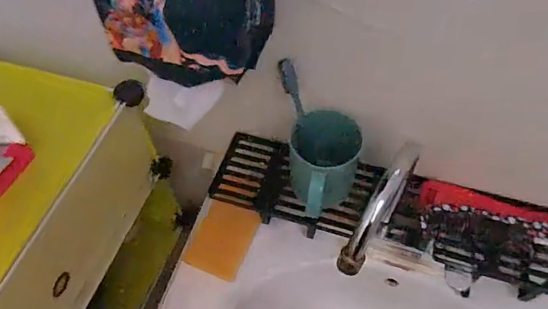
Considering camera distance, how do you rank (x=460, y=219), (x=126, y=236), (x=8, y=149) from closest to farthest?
1. (x=8, y=149)
2. (x=460, y=219)
3. (x=126, y=236)

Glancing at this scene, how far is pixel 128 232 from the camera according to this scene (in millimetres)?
613

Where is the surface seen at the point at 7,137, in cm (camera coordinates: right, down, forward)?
(-28.4, -1.8, 45.7)

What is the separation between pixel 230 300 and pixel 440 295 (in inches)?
11.69

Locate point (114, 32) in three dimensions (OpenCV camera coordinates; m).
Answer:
(-0.147, -0.111, 0.403)

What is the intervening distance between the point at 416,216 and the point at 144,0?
0.407 meters

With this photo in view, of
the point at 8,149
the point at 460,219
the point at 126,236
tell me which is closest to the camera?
the point at 8,149

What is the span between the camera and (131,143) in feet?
2.027

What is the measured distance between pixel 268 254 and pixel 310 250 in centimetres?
6.7

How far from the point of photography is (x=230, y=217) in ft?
2.080

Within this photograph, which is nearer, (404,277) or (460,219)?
(460,219)

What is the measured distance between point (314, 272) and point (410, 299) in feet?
0.468

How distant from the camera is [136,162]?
62.6 centimetres

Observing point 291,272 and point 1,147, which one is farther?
point 291,272

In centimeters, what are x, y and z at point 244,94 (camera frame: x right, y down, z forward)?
(-4.4, -8.8, 65.3)

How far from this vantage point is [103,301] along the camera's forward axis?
22.76 inches

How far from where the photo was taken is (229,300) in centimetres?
61.7

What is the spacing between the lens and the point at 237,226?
2.084 ft

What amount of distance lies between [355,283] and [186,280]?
257mm

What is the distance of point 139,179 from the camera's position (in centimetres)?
62.9

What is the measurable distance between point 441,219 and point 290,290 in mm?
243

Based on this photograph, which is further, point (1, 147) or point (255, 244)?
point (255, 244)

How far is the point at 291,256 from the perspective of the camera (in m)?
0.656
